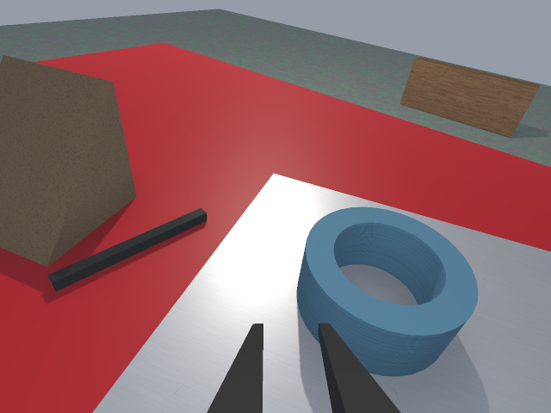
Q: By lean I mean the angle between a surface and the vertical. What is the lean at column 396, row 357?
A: 0°
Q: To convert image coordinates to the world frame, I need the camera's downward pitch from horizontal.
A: 38°
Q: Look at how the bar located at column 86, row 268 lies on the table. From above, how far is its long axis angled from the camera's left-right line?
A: 44°
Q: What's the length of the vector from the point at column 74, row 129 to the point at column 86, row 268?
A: 11.2 cm
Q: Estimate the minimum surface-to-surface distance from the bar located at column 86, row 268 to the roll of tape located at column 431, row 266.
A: 10.4 cm
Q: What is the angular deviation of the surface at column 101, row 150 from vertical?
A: 0°
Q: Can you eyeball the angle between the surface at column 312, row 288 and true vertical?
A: 0°
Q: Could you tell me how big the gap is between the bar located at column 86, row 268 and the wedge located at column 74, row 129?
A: 1.9 cm
